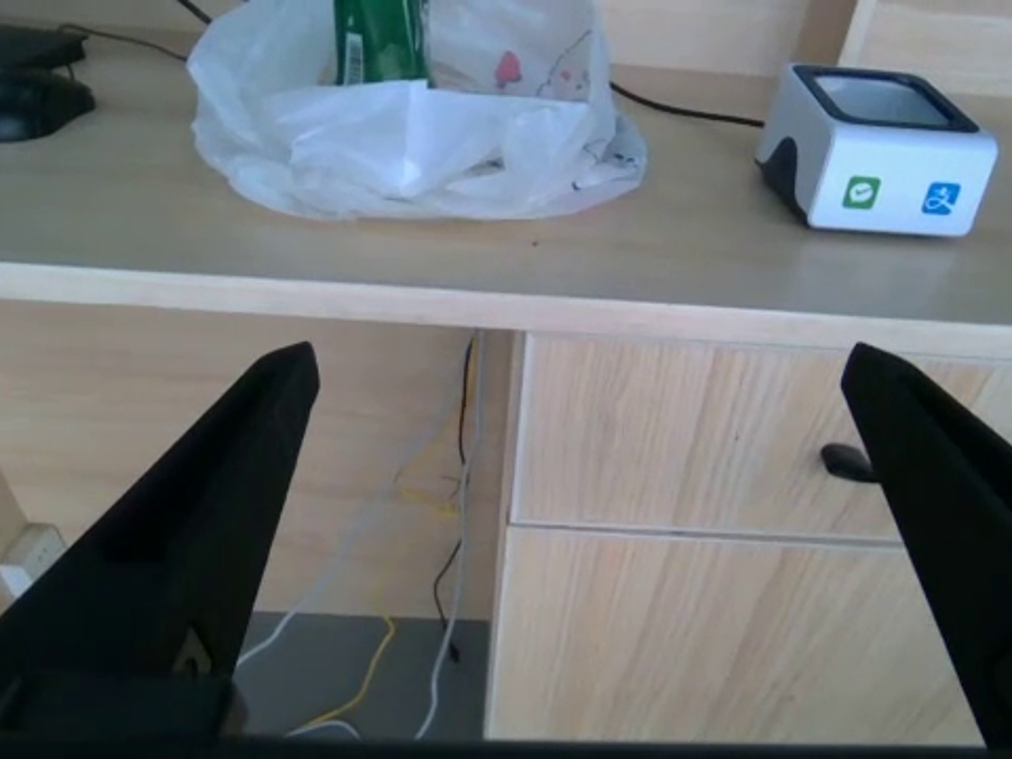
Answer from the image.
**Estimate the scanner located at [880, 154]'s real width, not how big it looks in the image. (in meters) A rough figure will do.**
My estimate is 0.13 meters.

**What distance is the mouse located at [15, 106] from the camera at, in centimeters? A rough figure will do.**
Roughly 41 centimeters.

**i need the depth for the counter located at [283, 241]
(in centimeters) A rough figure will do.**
I'd estimate 32 centimeters.

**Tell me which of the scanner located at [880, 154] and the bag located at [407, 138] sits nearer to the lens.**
I'd say the bag.

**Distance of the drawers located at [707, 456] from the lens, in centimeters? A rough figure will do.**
It's 36 centimeters away.

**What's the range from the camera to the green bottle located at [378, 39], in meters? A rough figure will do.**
The camera is 0.42 meters from the green bottle located at [378, 39].

